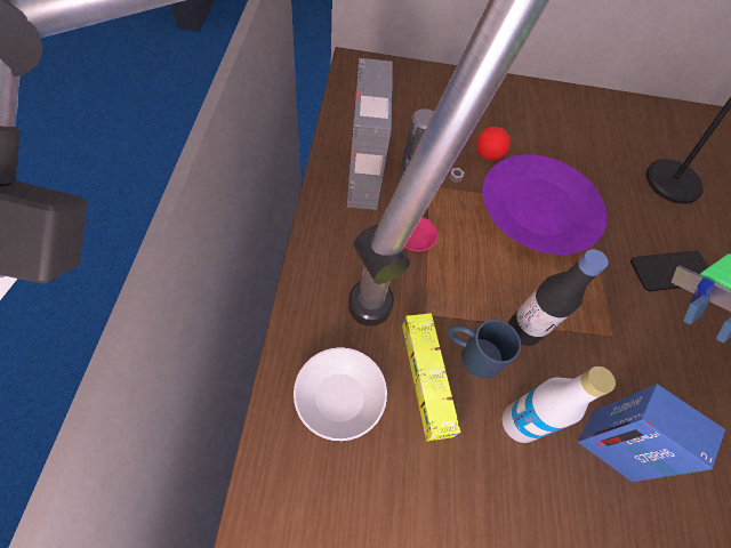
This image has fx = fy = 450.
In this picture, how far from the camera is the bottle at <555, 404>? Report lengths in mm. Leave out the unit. 557
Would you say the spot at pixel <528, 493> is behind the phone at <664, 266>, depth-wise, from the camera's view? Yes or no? no
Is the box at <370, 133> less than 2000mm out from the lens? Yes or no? yes
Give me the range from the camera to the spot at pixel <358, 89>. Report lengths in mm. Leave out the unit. 738
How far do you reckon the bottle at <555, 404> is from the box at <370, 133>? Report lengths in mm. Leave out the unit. 469
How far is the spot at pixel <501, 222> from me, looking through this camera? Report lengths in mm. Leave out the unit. 868
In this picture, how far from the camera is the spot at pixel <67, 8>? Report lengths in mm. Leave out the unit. 293
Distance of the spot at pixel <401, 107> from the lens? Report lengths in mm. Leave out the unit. 1028
